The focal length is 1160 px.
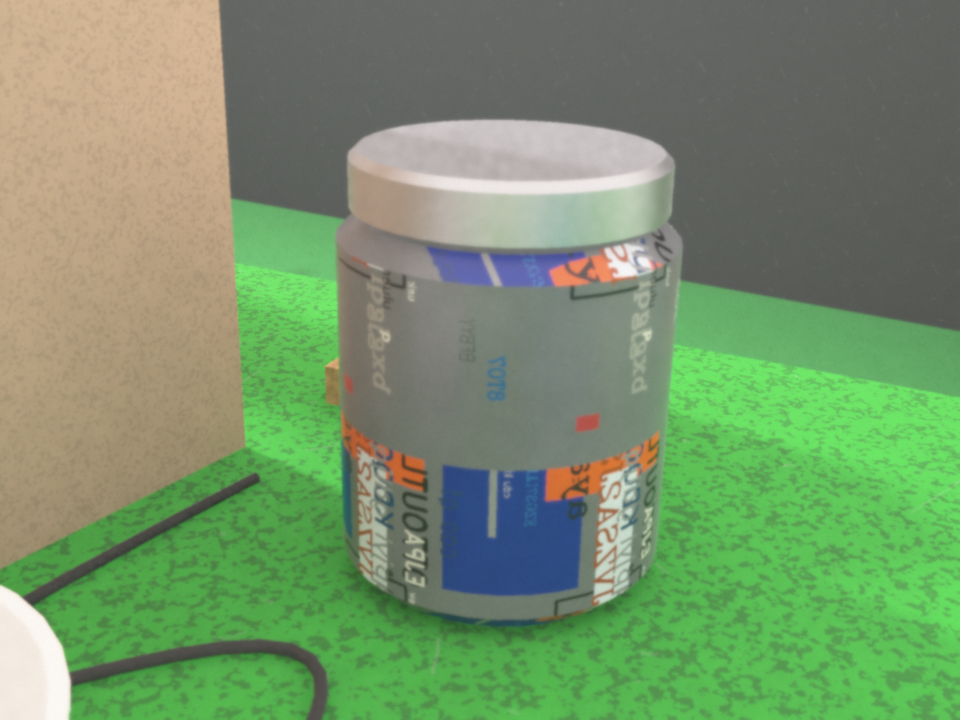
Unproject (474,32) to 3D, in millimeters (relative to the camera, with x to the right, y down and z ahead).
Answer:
(-17, -1017, 3586)

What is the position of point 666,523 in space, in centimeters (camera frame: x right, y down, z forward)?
(5.0, 4.4, 31.3)

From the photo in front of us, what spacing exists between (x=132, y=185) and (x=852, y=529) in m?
0.210

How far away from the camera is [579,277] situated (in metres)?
0.233

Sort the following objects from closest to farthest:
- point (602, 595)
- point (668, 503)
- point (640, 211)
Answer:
point (640, 211) < point (602, 595) < point (668, 503)

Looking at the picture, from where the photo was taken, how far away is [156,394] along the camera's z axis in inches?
12.44

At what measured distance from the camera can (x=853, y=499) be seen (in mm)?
327

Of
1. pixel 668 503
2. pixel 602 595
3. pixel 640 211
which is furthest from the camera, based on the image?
pixel 668 503

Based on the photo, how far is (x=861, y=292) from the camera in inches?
126.56

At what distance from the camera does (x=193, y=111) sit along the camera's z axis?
30.5 cm

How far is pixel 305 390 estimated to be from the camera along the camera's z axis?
0.392 metres

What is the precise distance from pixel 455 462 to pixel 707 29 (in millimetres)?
3174

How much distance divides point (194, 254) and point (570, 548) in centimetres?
13.6

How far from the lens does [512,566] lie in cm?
25.4

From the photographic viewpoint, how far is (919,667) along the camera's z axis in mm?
255

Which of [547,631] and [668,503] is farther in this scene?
[668,503]

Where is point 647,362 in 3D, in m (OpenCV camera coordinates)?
(0.036, 0.001, 0.251)

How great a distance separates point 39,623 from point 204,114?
161 mm

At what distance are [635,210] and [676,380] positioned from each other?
6.99 inches

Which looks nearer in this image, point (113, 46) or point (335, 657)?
point (335, 657)

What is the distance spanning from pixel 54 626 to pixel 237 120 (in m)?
4.114

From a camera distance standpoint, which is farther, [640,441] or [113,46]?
[113,46]

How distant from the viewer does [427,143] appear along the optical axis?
26.1 cm
